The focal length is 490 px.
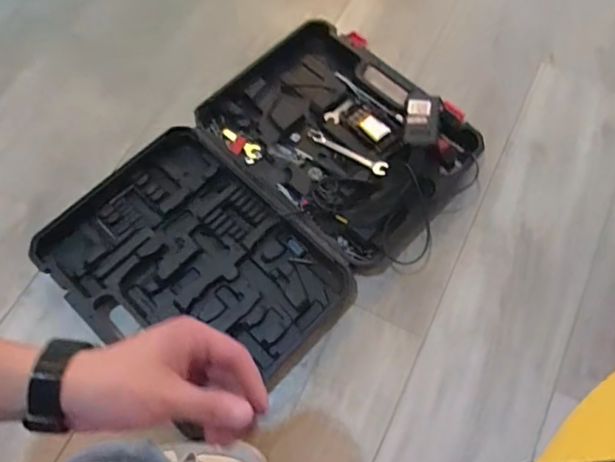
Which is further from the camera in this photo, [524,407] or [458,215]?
[458,215]

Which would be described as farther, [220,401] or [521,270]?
[521,270]

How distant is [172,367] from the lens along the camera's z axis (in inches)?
13.42

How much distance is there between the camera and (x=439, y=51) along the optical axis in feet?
3.088

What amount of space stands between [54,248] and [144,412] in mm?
541

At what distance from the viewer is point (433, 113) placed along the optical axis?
32.01 inches

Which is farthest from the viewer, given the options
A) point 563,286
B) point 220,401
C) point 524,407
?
point 563,286

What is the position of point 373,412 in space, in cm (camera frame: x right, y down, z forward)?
(9.7, 26.6, 72.5)

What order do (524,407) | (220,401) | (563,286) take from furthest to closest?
(563,286)
(524,407)
(220,401)

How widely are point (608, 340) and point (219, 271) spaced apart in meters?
0.611

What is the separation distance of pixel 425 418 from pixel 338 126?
0.497m

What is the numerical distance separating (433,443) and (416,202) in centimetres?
36.7

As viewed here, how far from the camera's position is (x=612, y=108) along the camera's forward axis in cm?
89.1

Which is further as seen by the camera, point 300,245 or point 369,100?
point 369,100

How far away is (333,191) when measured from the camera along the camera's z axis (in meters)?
0.825

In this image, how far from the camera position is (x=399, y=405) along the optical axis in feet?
2.391

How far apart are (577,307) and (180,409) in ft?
2.266

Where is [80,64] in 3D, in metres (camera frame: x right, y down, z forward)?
(-0.440, -0.322, 0.952)

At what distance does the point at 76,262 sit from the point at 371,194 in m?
0.482

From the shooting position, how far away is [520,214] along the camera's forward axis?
841 mm

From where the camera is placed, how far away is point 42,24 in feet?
3.175

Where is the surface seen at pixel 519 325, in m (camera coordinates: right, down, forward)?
(0.336, 0.149, 0.780)

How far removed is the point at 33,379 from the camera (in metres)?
0.318
